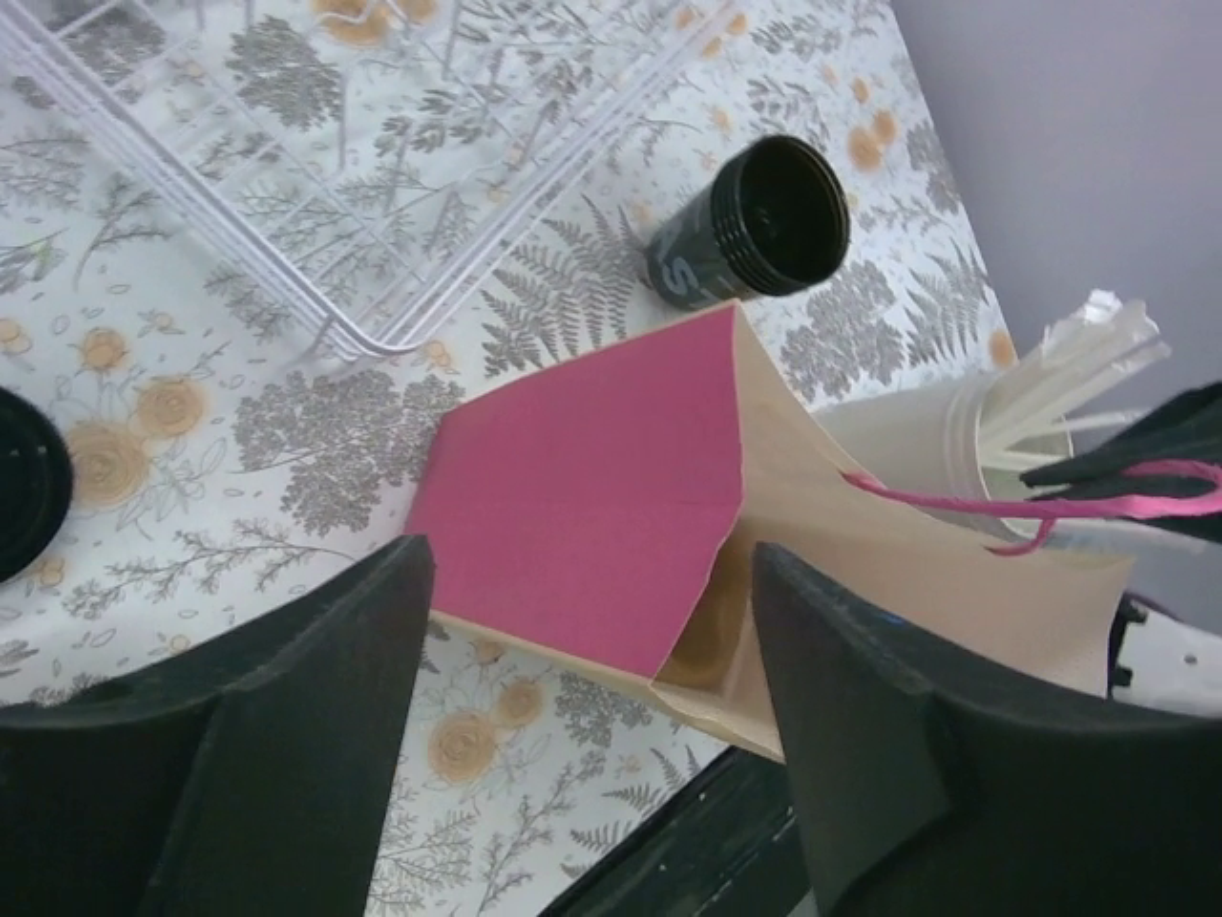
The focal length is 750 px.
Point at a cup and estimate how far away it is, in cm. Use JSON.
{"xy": [766, 228], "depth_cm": 46.5}
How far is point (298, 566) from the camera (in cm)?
39.2
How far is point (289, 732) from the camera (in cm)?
8.4
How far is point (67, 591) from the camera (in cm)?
34.1
